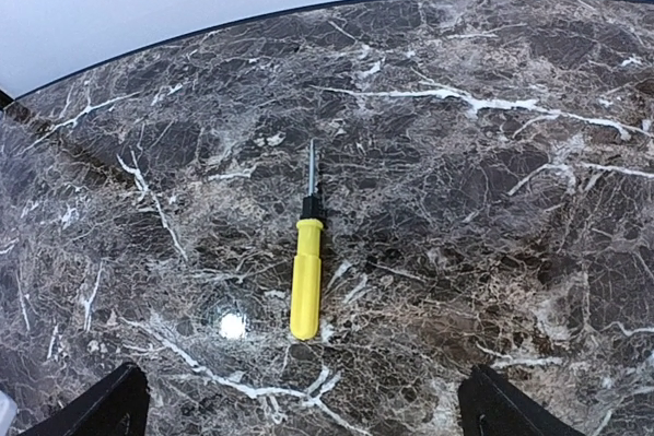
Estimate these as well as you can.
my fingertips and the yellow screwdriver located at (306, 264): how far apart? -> ~15.5 cm
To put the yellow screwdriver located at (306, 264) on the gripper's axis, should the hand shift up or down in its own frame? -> down
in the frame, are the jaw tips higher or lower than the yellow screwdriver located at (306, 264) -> lower
